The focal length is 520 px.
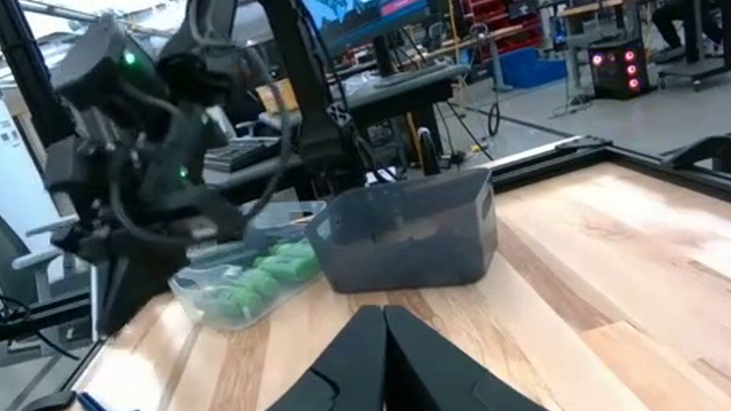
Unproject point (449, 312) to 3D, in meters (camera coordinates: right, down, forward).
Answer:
(0.077, 0.099, 0.484)

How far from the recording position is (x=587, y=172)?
74.0 cm

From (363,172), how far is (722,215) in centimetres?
41.5

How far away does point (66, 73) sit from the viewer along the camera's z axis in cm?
37.5

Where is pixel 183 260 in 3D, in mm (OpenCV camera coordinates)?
(-146, 45, 408)

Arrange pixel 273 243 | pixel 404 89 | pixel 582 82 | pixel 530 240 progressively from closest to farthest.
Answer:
1. pixel 530 240
2. pixel 273 243
3. pixel 404 89
4. pixel 582 82

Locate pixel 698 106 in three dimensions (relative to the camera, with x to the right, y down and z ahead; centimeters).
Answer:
(209.8, -62.0, 345.4)

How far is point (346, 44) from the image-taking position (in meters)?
1.27

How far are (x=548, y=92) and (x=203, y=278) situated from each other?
5.07 metres

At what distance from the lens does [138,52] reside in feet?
1.32

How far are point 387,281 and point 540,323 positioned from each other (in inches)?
6.91

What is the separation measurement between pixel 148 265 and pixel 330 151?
14.14 inches

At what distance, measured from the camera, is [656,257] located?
0.48 m

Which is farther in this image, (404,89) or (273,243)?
(404,89)

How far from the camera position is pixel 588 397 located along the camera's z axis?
33.6 centimetres

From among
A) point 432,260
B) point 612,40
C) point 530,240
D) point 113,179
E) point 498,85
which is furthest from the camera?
point 498,85

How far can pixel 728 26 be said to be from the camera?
3.77m

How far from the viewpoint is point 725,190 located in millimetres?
550

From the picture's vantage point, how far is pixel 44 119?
65.9 cm

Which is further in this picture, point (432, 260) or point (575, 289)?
point (432, 260)

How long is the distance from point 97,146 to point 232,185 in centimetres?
74.7

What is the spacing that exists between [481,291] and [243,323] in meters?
0.26

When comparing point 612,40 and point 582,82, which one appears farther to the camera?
point 582,82
